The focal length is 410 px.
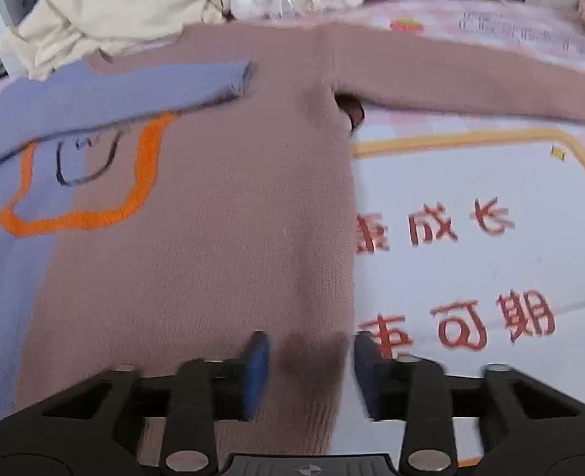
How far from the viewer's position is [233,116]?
28.5 centimetres

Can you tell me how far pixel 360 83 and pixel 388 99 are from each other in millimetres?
28

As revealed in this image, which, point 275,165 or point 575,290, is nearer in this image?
point 575,290

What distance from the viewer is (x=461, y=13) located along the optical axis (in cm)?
40.6

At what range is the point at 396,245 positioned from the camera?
209 mm

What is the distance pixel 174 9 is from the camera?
0.428 metres

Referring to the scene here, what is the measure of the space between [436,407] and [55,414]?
76 mm

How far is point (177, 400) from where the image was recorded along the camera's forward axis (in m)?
0.076

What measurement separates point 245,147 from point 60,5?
1.342 feet

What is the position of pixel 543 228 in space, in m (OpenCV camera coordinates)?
(0.141, -0.006, 0.202)

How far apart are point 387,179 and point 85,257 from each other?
0.606 feet

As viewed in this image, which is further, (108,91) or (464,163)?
(108,91)

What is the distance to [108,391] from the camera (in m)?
0.077

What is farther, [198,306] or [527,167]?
[527,167]

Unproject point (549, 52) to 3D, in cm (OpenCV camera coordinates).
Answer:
(26.7, -19.6, 33.7)

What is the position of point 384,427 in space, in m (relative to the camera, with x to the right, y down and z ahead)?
(0.037, 0.077, 0.152)

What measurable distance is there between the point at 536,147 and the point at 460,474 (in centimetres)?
25.9

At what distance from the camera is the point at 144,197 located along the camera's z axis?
0.799ft

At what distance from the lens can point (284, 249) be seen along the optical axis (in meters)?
0.208

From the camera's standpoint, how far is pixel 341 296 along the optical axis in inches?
7.22

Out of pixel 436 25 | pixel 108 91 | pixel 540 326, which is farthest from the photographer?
pixel 436 25

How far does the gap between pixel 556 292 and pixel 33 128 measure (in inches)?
16.22

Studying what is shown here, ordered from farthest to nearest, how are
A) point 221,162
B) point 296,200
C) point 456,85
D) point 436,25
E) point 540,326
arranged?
point 436,25
point 456,85
point 221,162
point 296,200
point 540,326
